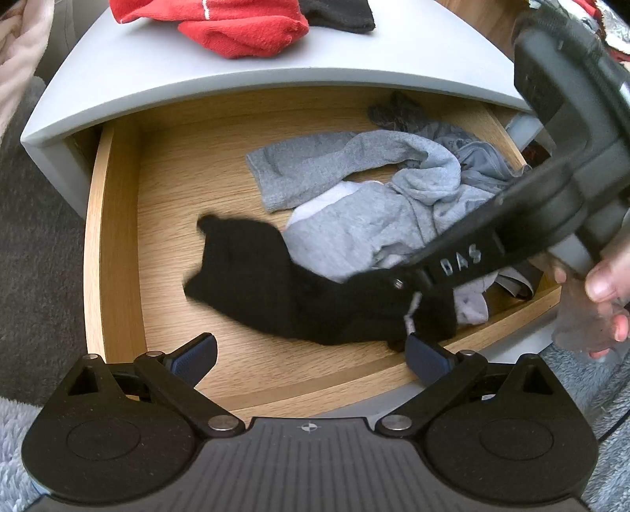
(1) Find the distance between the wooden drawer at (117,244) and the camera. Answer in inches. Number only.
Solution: 7
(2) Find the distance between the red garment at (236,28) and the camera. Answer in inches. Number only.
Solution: 5
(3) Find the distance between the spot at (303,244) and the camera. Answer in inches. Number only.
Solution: 9
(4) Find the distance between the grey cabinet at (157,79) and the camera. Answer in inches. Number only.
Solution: 5
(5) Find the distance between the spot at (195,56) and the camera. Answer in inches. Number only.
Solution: 6
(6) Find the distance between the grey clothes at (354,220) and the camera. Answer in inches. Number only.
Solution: 9
